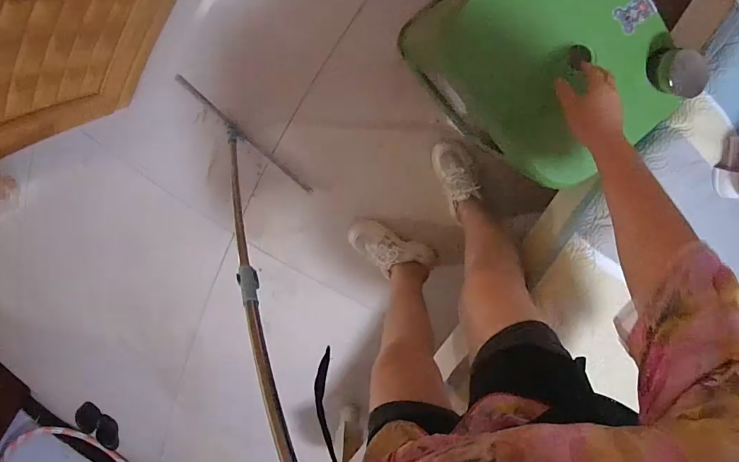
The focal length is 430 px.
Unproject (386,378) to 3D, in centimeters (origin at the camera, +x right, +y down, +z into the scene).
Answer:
(2.1, 23.9, 68.1)

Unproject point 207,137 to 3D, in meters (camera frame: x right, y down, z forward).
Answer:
(-0.430, -0.231, 1.053)

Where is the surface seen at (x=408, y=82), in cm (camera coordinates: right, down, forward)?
(8.3, -34.6, 97.1)

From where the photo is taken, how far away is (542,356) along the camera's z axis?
0.504m

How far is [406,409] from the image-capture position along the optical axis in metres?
0.601

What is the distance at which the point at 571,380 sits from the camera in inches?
19.52

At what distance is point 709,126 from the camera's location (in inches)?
19.42

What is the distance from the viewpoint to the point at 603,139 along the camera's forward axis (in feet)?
1.235

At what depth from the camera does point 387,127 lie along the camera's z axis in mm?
1010

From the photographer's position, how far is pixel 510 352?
51.9 centimetres

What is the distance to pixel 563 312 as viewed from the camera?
2.113ft

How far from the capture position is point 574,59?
0.494m
